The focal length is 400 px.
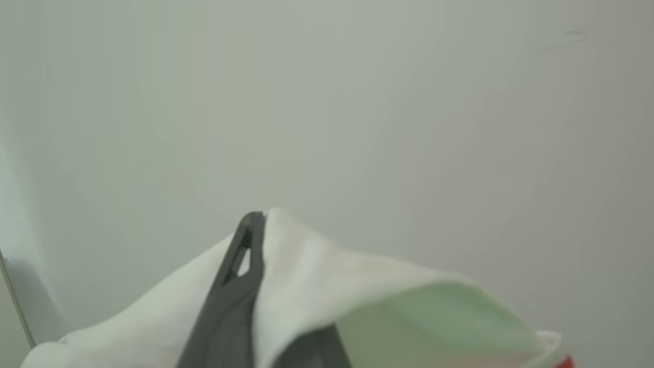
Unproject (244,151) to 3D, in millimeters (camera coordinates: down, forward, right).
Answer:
(-48, 594, -125)

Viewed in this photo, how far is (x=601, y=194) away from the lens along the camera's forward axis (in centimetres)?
57.9

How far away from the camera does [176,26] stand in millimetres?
565

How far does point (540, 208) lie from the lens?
590 millimetres

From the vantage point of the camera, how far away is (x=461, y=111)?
567mm

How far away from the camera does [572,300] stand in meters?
0.623

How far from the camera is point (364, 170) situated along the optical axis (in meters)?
0.591

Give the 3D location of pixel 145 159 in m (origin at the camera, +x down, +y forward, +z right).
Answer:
(-0.037, 0.608, -0.290)

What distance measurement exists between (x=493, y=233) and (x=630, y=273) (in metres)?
0.190

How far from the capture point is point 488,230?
592mm

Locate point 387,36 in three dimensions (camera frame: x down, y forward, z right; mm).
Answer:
(-201, 552, 81)

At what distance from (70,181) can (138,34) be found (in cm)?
27.7

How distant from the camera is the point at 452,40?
1.799 feet

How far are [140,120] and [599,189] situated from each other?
0.662 m

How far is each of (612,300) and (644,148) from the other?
216mm

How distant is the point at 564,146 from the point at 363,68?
11.21 inches

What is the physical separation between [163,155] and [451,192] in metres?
0.431

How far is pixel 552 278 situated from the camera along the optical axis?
0.616 metres
